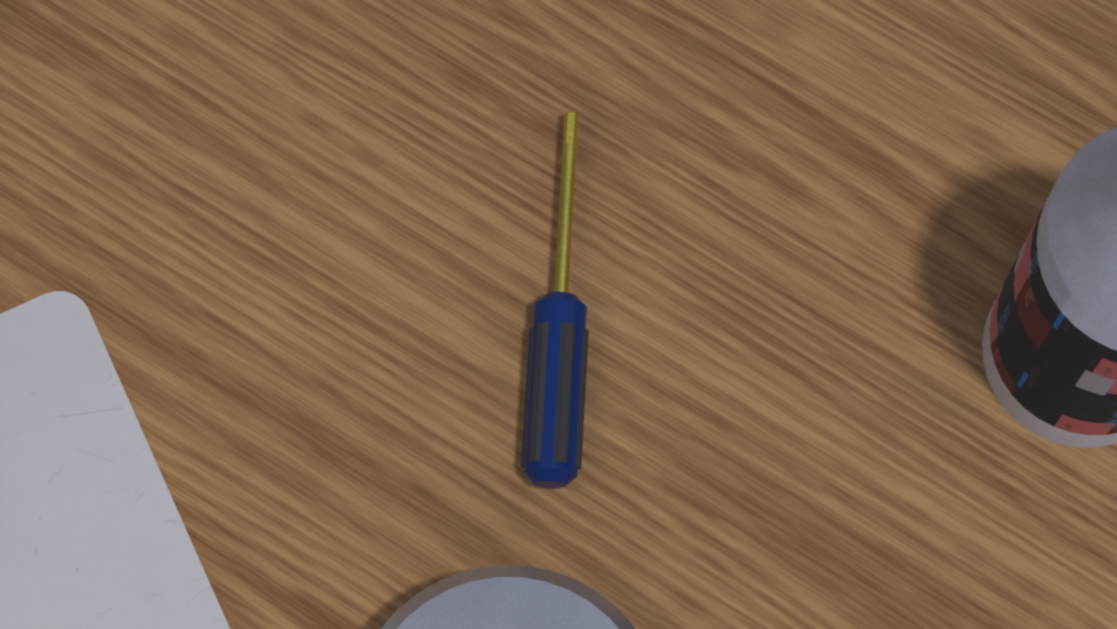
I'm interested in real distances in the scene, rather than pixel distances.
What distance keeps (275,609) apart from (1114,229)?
26.0 centimetres

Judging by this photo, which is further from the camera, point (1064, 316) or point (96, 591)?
point (96, 591)

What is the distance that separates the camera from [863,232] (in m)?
0.739

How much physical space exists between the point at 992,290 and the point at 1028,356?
2.37 inches

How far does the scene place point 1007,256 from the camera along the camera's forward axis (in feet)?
2.416

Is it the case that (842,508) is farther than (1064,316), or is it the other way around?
(842,508)

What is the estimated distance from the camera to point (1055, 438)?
2.352ft

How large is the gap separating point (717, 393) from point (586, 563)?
0.062m

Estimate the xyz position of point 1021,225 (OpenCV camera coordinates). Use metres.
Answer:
(0.135, -0.026, 0.739)

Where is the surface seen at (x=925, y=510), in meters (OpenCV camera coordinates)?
(0.104, 0.055, 0.716)

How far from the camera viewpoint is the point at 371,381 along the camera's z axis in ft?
2.392

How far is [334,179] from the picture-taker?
747 mm

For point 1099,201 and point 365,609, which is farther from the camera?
point 365,609

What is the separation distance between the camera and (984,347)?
724 millimetres

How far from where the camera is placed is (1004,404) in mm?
721

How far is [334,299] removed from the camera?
736 millimetres

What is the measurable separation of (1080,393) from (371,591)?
204 mm
